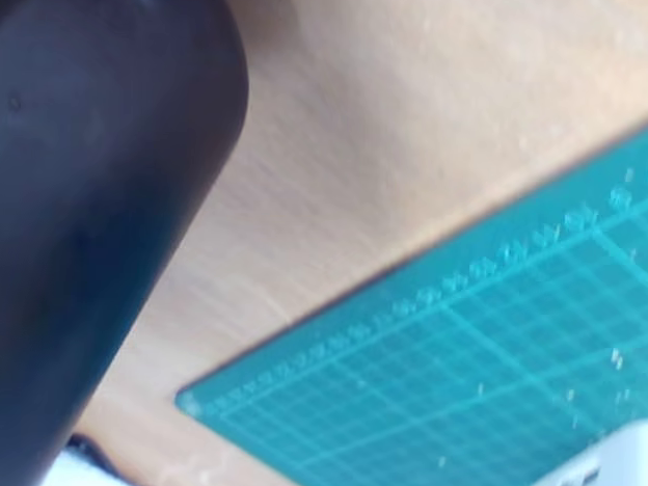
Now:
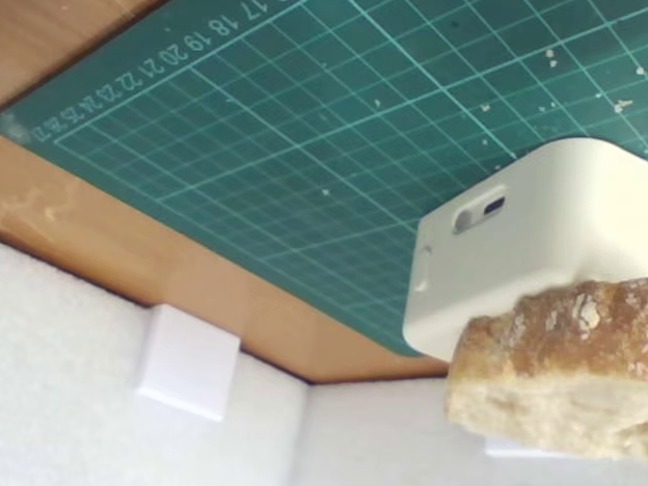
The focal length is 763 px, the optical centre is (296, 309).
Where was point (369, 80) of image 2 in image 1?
[473, 372]
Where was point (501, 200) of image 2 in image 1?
[596, 472]
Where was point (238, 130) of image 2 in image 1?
[368, 408]
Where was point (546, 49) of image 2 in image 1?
[613, 352]
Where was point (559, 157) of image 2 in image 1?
[641, 435]
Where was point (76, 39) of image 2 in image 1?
[249, 341]
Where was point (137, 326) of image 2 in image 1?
out of view
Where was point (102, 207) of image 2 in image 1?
[250, 471]
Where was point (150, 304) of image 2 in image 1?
out of view
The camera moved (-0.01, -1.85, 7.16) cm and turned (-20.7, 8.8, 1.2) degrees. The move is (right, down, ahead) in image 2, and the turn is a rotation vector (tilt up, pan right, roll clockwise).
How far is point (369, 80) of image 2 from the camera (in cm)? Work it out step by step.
In image 1: (473, 372)
Lens distortion: small
Corrected for the turn = (473, 372) rotated by (20.7, -8.8, -1.2) degrees = (354, 89)
Parallax in x = 354 - 369 = -15 px
Pixels from centre = 354 - 296 = 58 px
Depth = (focal length * move right - pixels from centre * move ahead) / parallax = (763 * (-0.01) - 58 * 7.16) / (-15) = (-7.63 - 415.28) / (-15) = -422.91 / (-15) = 28.2 cm
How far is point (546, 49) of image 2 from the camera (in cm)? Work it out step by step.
In image 1: (613, 352)
Lens distortion: small
Corrected for the turn = (613, 352) rotated by (20.7, -8.8, -1.2) degrees = (491, 68)
Parallax in x = 491 - 546 = -55 px
Pixels from centre = 491 - 296 = 195 px
Depth = (focal length * move right - pixels from centre * move ahead) / parallax = (763 * (-0.01) - 195 * 7.16) / (-55) = (-7.63 - 1396.2) / (-55) = -1403.83 / (-55) = 25.5 cm
